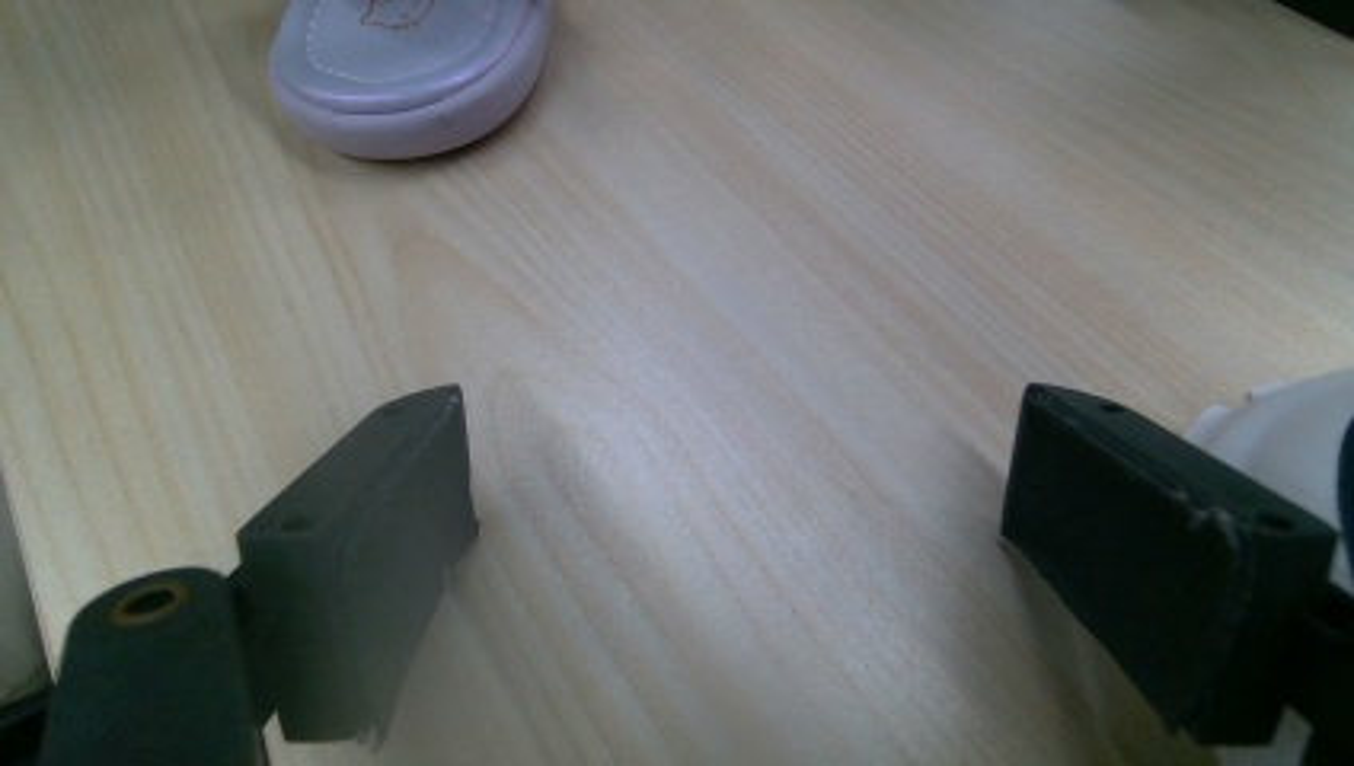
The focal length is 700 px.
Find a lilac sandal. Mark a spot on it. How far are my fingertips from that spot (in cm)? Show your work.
Where the fingertips would meet: pixel (731, 422), depth ≈ 11.2 cm
Lilac sandal: pixel (407, 75), depth ≈ 13.1 cm
Forward = object depth − fingertip depth = 13.1 − 11.2 = 1.9 cm
Right of the fingertips ≈ -6.0 cm
Down from the fingertips ≈ -6.5 cm
Distance = √(forward² + right² + down²) = √(1.9² + (-6.0)² + (-6.5)²) = 9.0 cm
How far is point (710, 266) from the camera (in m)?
0.127
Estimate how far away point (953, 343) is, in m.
0.118
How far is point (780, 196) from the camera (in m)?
0.135
